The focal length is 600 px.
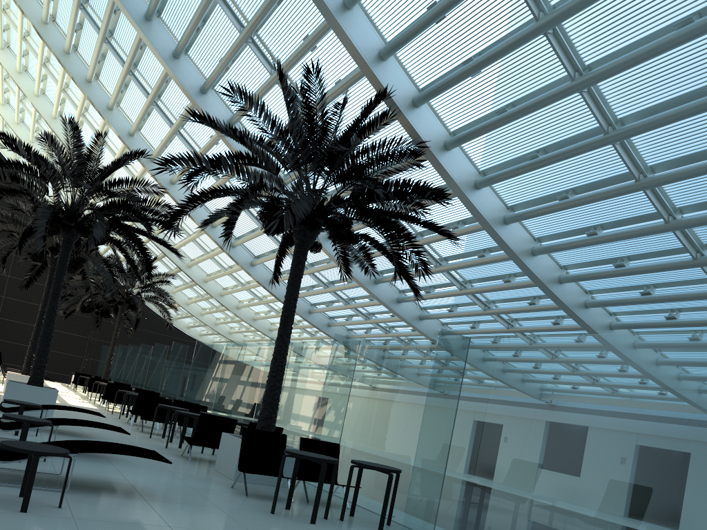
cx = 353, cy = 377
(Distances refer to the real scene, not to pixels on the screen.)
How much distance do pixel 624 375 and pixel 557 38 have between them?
5.30 m

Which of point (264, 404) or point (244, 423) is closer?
point (264, 404)

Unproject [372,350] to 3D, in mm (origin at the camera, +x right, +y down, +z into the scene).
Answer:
(313, -430, 9931)

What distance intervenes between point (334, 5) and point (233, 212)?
4.16 meters

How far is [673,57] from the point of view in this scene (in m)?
7.80

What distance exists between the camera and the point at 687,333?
536 cm

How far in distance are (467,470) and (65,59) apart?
1891 centimetres

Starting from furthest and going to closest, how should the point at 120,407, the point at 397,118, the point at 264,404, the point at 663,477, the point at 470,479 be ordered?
the point at 120,407
the point at 397,118
the point at 264,404
the point at 470,479
the point at 663,477

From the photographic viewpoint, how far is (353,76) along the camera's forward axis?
36.3ft

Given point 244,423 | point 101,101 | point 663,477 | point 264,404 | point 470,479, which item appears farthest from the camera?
point 101,101

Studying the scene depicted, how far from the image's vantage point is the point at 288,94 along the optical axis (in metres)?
9.31

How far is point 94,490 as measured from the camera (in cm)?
650

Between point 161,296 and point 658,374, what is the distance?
24100 millimetres

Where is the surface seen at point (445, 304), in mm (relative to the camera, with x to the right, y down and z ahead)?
(2687, -2108, 17546)

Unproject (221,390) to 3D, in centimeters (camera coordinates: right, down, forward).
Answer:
(-329, 33, 1498)

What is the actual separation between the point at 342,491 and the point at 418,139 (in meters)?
6.39

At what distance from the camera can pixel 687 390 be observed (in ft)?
17.2

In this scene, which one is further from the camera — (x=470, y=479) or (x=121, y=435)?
(x=121, y=435)

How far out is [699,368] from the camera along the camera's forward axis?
5.20 m

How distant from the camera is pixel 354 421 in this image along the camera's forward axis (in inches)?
392

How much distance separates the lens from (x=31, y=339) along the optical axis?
18.5 m

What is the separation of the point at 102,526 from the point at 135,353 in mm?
23874
